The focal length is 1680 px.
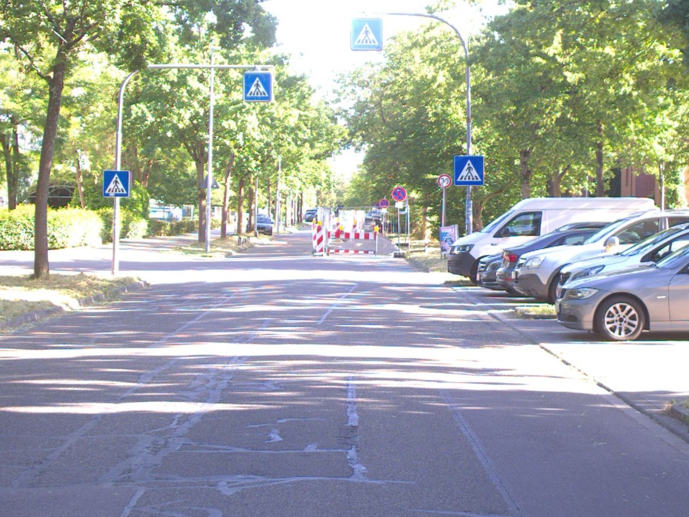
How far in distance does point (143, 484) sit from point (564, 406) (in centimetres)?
522

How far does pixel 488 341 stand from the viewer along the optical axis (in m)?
21.6

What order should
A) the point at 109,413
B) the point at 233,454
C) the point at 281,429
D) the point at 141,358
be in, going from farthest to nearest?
1. the point at 141,358
2. the point at 109,413
3. the point at 281,429
4. the point at 233,454

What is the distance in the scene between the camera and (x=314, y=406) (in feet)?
45.0

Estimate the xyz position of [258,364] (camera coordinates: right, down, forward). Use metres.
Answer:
(-0.91, 1.12, 17.80)

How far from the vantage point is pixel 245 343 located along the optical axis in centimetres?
2090

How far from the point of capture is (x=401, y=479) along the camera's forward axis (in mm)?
9918

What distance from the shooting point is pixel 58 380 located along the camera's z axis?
52.9 feet

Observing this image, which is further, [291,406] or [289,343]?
[289,343]

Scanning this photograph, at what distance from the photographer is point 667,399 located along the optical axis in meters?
14.9

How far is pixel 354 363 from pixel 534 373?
1.98 metres

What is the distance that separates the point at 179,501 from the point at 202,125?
69404mm

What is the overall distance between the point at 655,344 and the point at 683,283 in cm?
103

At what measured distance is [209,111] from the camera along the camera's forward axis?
77.0m

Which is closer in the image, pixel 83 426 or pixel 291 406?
pixel 83 426

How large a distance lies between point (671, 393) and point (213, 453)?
5698 mm

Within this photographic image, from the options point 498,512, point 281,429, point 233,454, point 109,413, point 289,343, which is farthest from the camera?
point 289,343

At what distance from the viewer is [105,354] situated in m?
19.5

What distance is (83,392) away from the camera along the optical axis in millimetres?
14896

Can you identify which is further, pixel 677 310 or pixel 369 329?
pixel 369 329

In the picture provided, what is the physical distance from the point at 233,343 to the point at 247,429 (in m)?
8.65

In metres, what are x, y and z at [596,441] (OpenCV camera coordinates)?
(1.78, 1.28, 11.84)

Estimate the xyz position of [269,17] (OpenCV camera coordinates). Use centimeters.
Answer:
(-169, -541, 3796)
